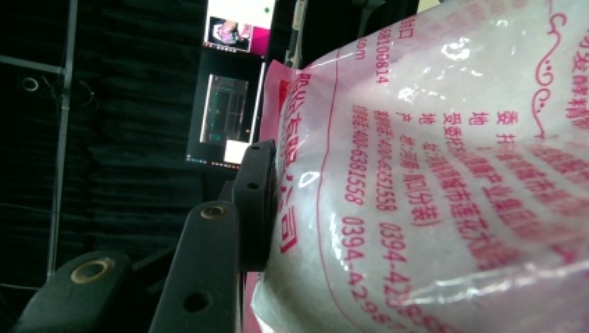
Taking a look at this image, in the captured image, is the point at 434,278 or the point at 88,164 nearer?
the point at 434,278

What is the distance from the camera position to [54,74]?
2.212 meters

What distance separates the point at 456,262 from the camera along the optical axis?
61 mm

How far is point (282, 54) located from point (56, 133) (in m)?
1.860

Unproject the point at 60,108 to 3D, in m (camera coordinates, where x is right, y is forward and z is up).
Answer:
(-1.773, 2.264, 0.440)

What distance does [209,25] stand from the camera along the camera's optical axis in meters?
1.864

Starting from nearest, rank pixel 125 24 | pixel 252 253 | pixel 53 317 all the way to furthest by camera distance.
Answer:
pixel 53 317
pixel 252 253
pixel 125 24

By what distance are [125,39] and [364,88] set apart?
2.590 meters

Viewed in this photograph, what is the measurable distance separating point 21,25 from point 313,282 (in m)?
3.009

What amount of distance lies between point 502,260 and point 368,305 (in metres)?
0.028

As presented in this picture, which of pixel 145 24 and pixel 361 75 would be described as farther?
pixel 145 24

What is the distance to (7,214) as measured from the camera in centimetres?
241.3

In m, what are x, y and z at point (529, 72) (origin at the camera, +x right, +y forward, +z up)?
(0.078, 0.099, 0.031)

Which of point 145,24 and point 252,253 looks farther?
point 145,24

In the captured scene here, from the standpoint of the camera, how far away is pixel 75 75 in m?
2.229

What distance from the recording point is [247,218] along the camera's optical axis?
3.35 inches

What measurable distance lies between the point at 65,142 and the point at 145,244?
1.007 meters

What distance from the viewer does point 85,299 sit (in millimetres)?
56

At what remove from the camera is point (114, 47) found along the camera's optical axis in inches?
86.82

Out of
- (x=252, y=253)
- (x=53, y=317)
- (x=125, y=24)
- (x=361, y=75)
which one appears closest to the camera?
(x=53, y=317)

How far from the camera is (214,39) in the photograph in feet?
6.195

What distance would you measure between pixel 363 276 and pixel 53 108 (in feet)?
9.540

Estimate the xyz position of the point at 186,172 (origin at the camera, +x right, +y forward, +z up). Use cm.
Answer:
(-85.8, 240.0, -4.7)
